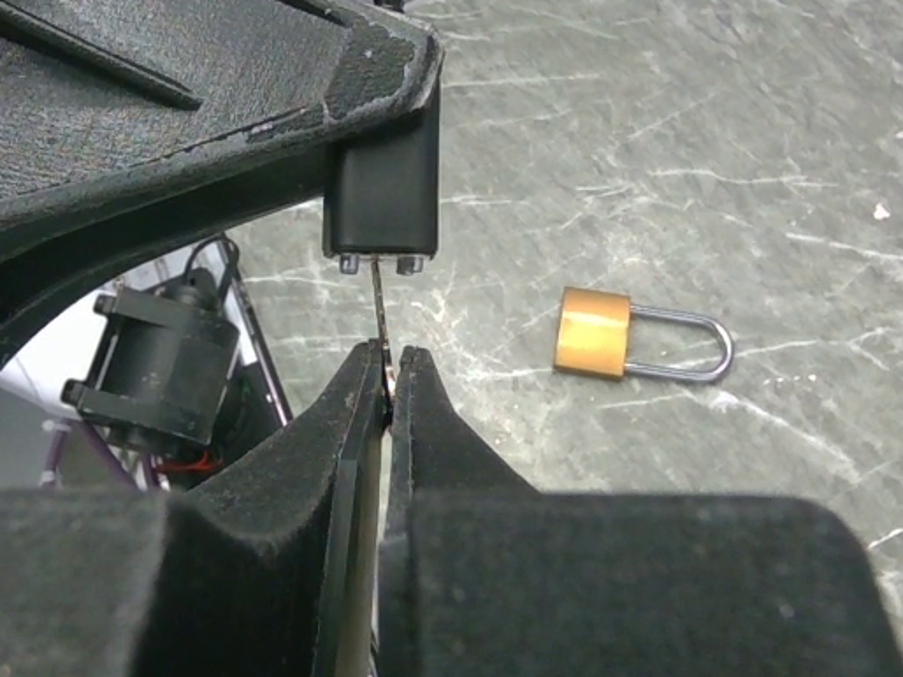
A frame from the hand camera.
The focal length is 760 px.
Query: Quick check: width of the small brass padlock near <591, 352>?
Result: About 0.048 m across.
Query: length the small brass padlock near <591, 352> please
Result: It's 0.115 m long.
